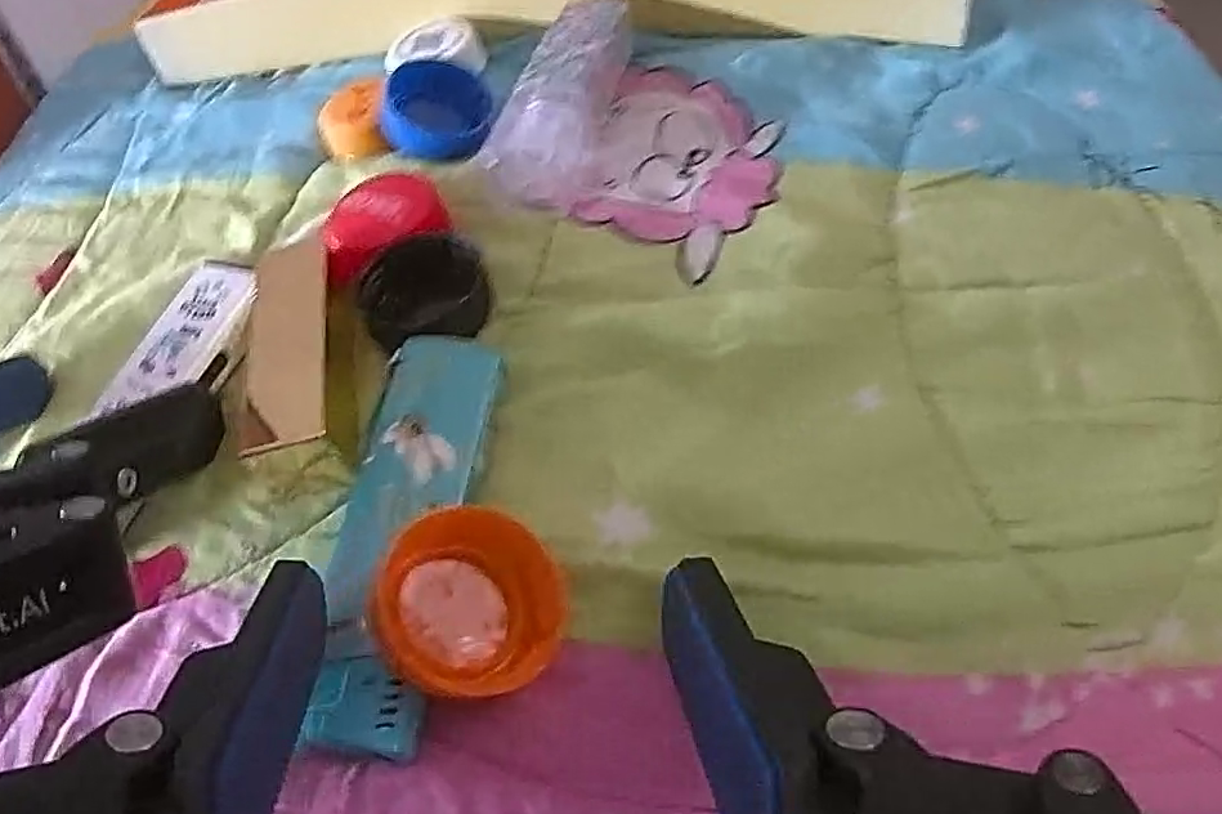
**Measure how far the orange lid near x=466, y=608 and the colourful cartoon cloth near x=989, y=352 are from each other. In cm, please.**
Around 11.4 centimeters

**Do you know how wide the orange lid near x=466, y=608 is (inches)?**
Around 1.2 inches

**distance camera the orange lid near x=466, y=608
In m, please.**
Around 0.121 meters

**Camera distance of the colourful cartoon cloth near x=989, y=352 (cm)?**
Around 13.9 centimeters

